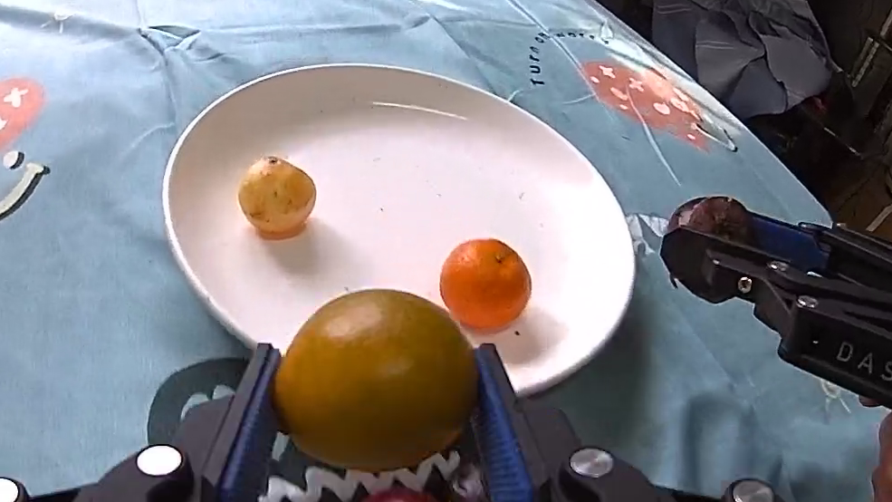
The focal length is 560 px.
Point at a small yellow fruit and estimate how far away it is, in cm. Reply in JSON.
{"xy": [274, 193], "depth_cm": 26.5}
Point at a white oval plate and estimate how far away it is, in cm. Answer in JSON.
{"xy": [420, 165], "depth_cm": 34.5}
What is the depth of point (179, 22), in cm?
41.5
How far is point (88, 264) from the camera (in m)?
0.25
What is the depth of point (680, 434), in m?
0.23
